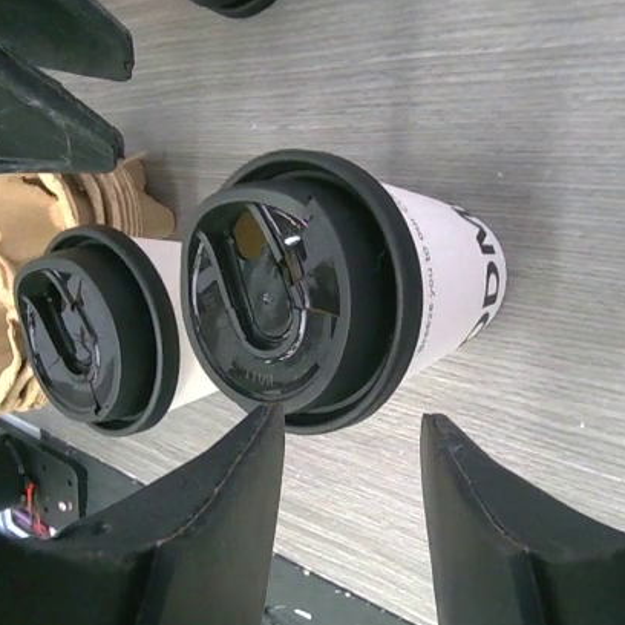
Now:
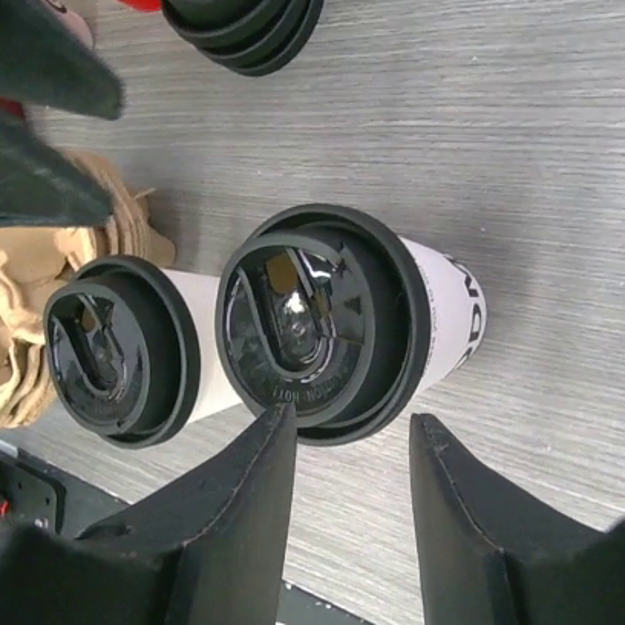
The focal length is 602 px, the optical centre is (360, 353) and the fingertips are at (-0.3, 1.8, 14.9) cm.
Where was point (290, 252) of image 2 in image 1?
[252, 209]
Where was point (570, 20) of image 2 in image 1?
out of view
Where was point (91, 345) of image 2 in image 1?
[66, 326]
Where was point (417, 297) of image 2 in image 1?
[404, 257]
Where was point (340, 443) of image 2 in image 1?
[331, 429]
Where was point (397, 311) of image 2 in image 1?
[379, 275]
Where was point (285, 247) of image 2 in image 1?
[246, 203]
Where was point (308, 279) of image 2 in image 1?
[275, 240]
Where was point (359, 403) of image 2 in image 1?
[341, 385]
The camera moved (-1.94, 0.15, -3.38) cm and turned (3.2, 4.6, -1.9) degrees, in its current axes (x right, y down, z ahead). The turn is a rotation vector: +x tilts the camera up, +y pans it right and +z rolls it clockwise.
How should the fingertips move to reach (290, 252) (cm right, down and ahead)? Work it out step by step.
Same point in image 1: (252, 209)
Lens distortion: small
Corrected for the turn = (252, 209) rotated by (-3.2, -4.6, 1.9) degrees = (207, 238)
Parallax in x = 207 - 290 = -83 px
Pixels from centre = 207 - 360 = -153 px
Depth = (focal length · move right - pixels from centre · move ahead) / parallax = (602 · (-1.94) - (-153) · (-3.38)) / (-83) = (-1167.88 - 517.14) / (-83) = -1685.02 / (-83) = 20.3 cm
Right of the camera = (x - centre x) · depth / focal length = (290 - 360) · 20.3 / 602 = -2.4 cm
Down from the camera = (y - centre y) · depth / focal length = (252 - 353) · 20.3 / 602 = -3.4 cm
From the fingertips = (right, down, depth) - fingertips = (-2.4, -3.4, 20.3) - (-0.3, 1.8, 14.9) = (-2.1, -5.2, 5.4) cm
Between the fingers? no
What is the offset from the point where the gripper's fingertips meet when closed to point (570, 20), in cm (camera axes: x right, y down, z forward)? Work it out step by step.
Same point in image 1: out of view, so can't triangulate
Estimated depth ≈ 26.6 cm
Right of the camera ≈ 9.4 cm
Down from the camera ≈ -14.9 cm
From the fingertips = (right, down, depth) - fingertips = (9.4, -14.9, 26.6) - (-0.3, 1.8, 14.9) = (9.7, -16.7, 11.7) cm
Between the fingers? no
